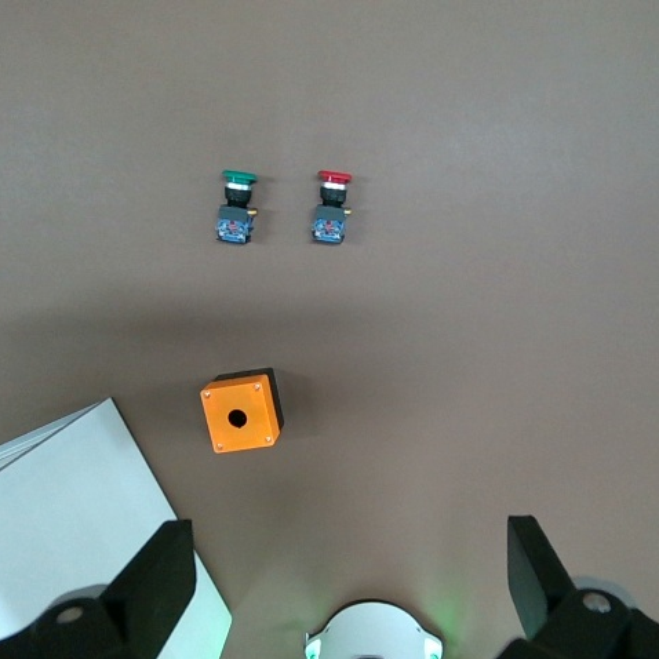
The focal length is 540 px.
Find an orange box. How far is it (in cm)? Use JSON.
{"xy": [240, 403], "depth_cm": 60.3}
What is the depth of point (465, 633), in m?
0.739
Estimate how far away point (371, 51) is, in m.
0.579
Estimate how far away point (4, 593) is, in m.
0.418
